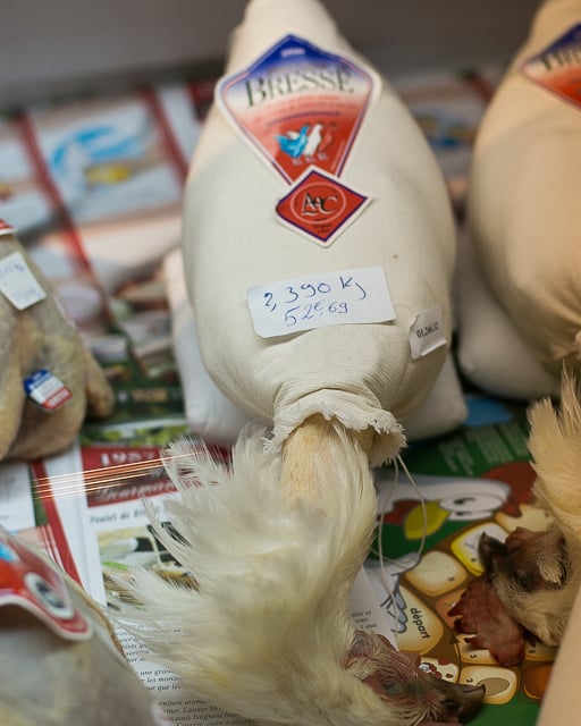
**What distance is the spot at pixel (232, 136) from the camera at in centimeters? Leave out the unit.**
89.6

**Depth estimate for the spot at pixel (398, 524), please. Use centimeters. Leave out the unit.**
85.1

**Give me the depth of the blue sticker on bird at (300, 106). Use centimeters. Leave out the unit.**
89.5

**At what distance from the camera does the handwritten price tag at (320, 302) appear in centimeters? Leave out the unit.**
78.8

